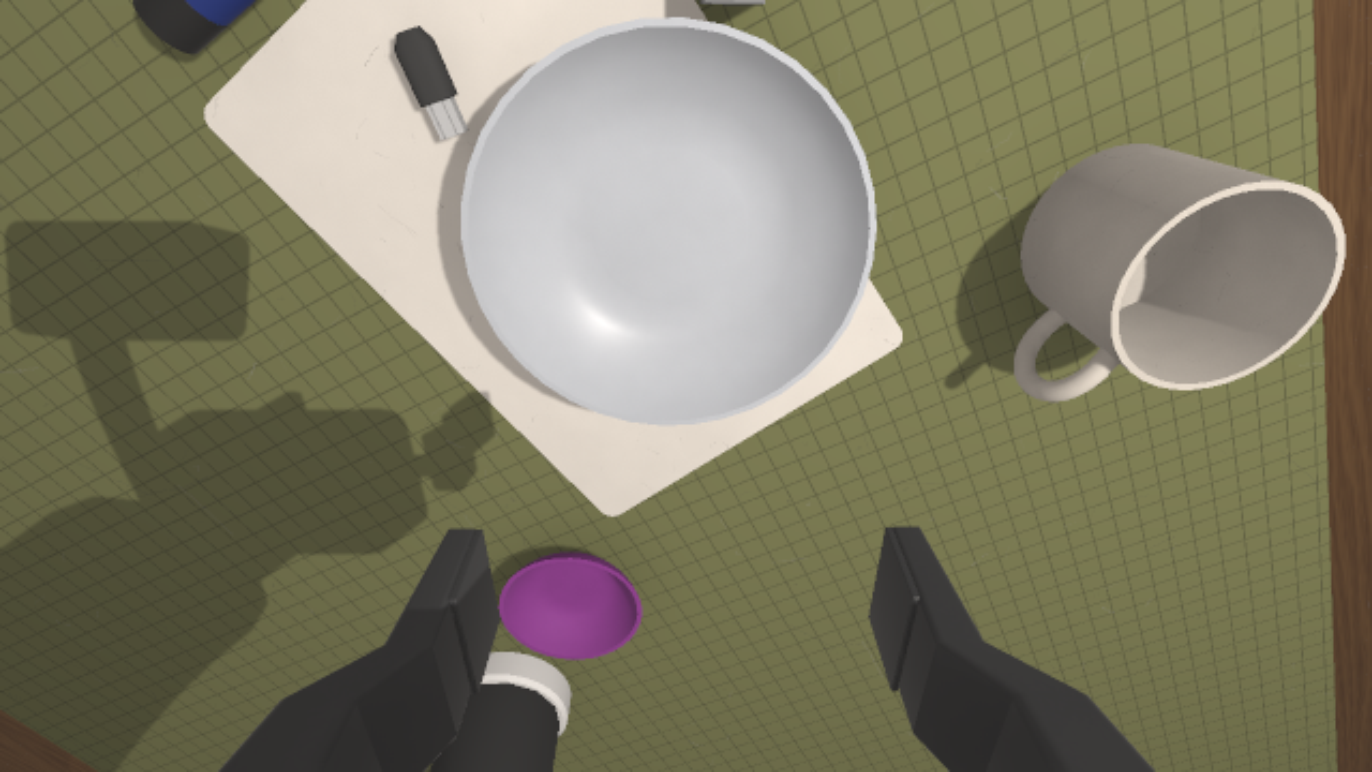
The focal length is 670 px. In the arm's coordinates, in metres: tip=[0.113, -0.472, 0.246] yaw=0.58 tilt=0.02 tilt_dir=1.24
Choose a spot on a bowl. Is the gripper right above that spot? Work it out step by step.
Bowl: pixel (667, 221)
Going straight down, the gripper lands at: (676, 224)
Gap right in the image ≈ -0.004 m
Gap up in the image ≈ 0.001 m
Image right, in the arm's axes = (cos(yaw), sin(yaw)) = (cos(0.58), sin(0.58)) = (0.836, 0.548)
Image up, in the arm's axes = (-sin(yaw), cos(yaw)) = (-0.548, 0.836)
Move = gap right · image right + gap up · image up = -0.004 · (0.836, 0.548) + 0.001 · (-0.548, 0.836) = (-0.004, -0.001) m
Goal = tip + move = (0.113, -0.472) + (-0.004, -0.001) = (0.109, -0.473) m
Distance to move = √((-0.004)² + (-0.001)²) = 0.004 m
Lined up (within 0.02 m)? 0.004 < 0.02, so yes
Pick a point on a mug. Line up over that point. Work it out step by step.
Mug: pixel (1188, 284)
Going straight down, the gripper lands at: (676, 224)
Gap right in the image ≈ 0.257 m
Gap up in the image ≈ -0.028 m
Image right, in the arm's axes = (cos(yaw), sin(yaw)) = (cos(0.58), sin(0.58)) = (0.836, 0.548)
Image up, in the arm's axes = (-sin(yaw), cos(yaw)) = (-0.548, 0.836)
Move = gap right · image right + gap up · image up = 0.257 · (0.836, 0.548) + (-0.028) · (-0.548, 0.836) = (0.230, 0.117) m
Goal = tip + move = (0.113, -0.472) + (0.230, 0.117) = (0.343, -0.355) m
Distance to move = √(0.230² + 0.117²) = 0.258 m
Lined up to begin with (within 0.02 m)? 0.258 ≥ 0.02, so no
